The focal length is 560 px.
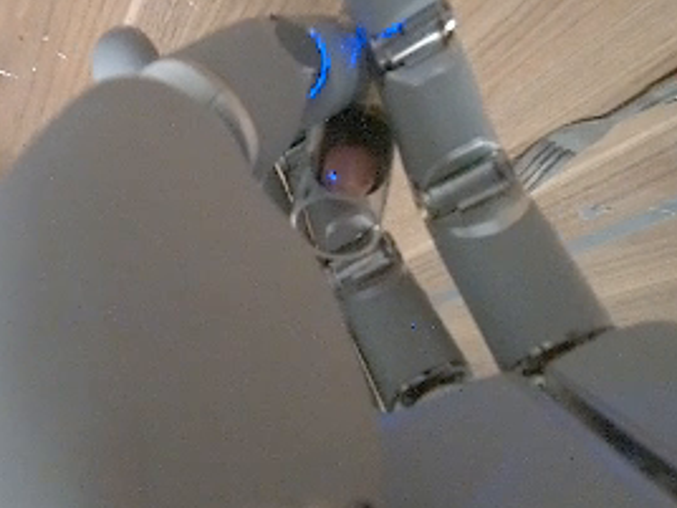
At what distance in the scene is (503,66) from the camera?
0.319 meters

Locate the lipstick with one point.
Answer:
(349, 173)

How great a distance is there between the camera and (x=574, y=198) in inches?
16.63

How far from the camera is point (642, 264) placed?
49.9cm

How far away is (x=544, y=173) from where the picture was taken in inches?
15.19

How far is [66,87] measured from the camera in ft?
1.089

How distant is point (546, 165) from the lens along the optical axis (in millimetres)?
381

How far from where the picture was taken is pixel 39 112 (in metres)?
0.354

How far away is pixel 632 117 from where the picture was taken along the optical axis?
0.344 metres
